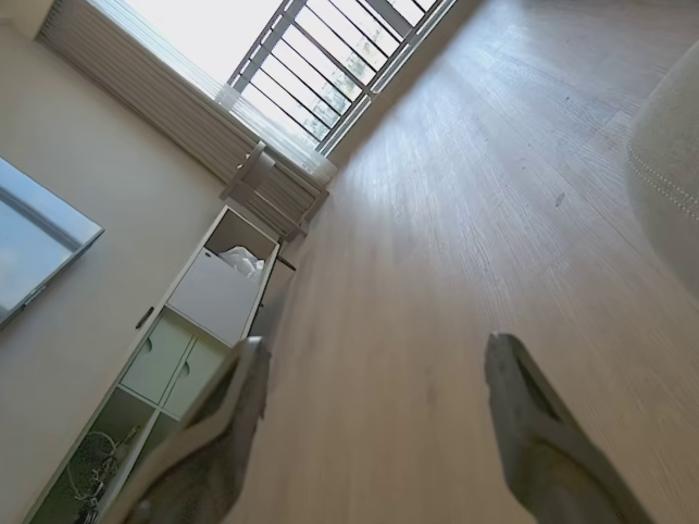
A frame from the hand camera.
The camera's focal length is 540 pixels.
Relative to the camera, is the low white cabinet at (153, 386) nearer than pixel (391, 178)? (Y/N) Y.
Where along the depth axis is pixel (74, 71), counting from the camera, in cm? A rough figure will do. 331 cm.
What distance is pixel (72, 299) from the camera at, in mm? 2095 mm.
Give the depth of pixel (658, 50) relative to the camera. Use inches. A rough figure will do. 45 in.
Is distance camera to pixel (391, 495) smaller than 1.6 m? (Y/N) Y.
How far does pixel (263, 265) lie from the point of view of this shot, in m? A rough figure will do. 2.57 m.
